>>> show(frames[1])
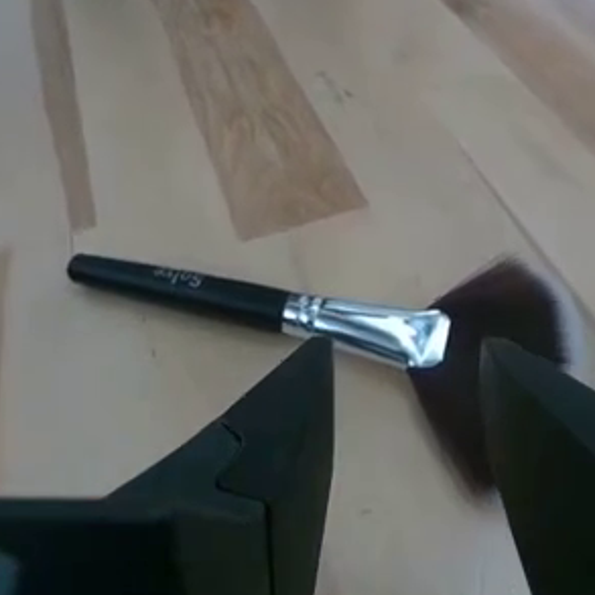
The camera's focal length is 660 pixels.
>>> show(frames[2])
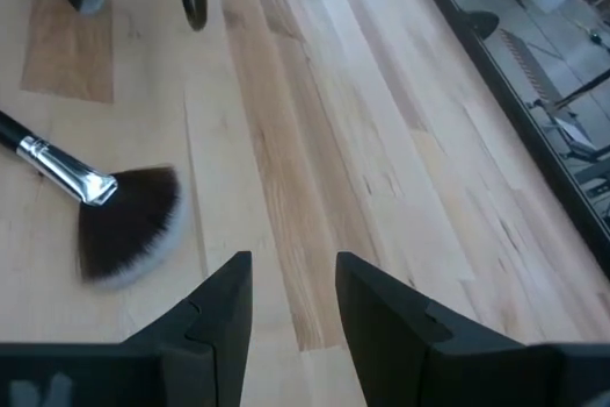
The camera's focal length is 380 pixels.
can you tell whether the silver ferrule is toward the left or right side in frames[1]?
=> right
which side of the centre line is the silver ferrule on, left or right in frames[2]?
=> left
